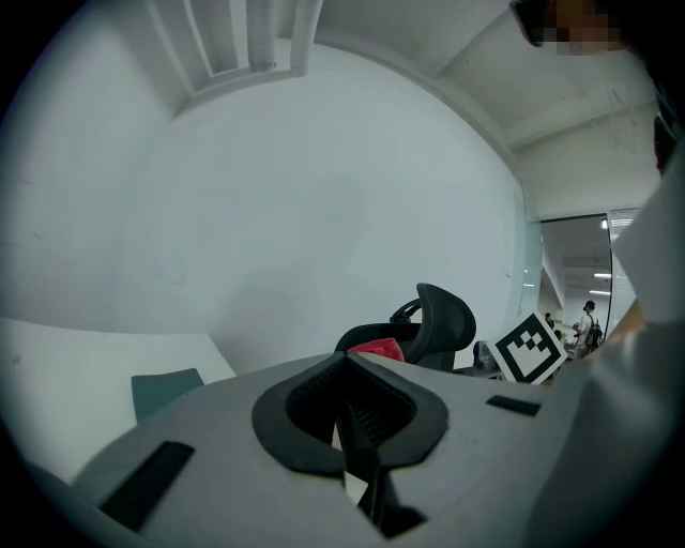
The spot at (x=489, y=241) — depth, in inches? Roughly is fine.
35 in from the camera.

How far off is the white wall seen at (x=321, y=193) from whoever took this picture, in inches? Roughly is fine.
Close to 22 in.

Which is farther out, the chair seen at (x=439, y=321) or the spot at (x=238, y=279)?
The spot at (x=238, y=279) is farther.

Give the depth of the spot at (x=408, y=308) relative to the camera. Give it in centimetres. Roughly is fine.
42 cm from the camera.

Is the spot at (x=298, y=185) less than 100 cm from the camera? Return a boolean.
true

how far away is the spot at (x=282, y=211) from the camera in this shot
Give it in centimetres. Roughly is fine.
About 53 cm.

